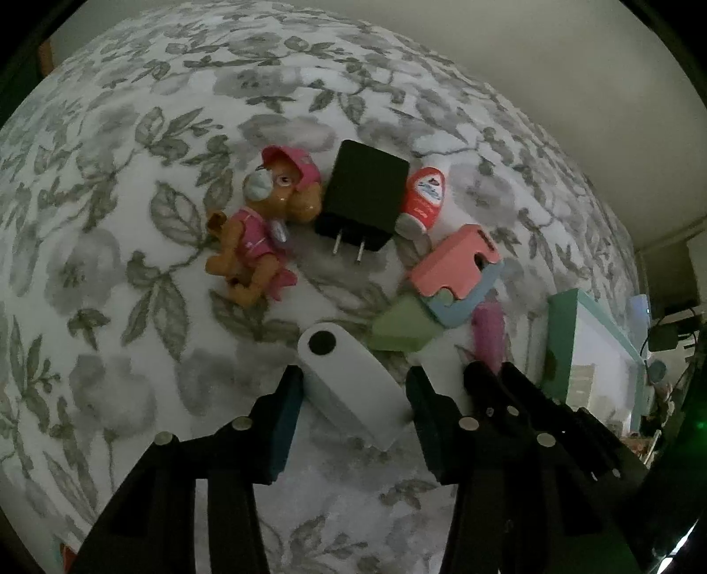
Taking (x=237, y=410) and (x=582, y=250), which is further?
(x=582, y=250)

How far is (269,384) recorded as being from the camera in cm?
12.2

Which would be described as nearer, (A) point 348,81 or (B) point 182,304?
(B) point 182,304

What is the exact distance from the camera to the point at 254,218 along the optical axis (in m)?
0.114

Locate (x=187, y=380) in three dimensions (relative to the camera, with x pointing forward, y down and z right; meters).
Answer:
(0.110, 0.037, -0.080)

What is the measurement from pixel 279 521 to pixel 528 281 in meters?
0.239

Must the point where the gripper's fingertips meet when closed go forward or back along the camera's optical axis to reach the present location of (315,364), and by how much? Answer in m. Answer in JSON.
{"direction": "back", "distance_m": 0.035}

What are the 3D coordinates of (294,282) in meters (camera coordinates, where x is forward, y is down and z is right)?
(0.125, -0.010, -0.027)

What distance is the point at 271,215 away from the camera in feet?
0.383

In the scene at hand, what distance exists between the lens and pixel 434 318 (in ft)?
0.454

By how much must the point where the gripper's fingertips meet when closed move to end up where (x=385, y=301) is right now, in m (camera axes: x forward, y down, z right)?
(0.017, -0.036, 0.018)

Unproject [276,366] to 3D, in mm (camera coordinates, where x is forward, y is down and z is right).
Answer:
(124, 30, -36)

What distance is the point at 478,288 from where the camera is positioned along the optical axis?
0.148 meters

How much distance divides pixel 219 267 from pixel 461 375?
0.144m

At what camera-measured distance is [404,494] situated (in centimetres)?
12.6

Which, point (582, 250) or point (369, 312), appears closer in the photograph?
point (369, 312)

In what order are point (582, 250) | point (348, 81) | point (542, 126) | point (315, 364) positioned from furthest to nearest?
1. point (542, 126)
2. point (582, 250)
3. point (348, 81)
4. point (315, 364)

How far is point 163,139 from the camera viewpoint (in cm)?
12.8

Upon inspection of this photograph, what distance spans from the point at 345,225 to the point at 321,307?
0.139ft

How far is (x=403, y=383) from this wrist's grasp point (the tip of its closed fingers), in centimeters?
3.0

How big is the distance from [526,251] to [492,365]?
0.113m

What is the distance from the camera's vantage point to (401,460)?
131 millimetres

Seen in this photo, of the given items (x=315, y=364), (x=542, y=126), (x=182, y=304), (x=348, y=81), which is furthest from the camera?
(x=542, y=126)

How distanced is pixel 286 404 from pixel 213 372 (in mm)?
49

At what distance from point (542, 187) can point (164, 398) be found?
0.372m

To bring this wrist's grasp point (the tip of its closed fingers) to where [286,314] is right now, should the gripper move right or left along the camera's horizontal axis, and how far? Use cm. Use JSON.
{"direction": "left", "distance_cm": 3.2}

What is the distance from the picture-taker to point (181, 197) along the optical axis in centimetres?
12.6
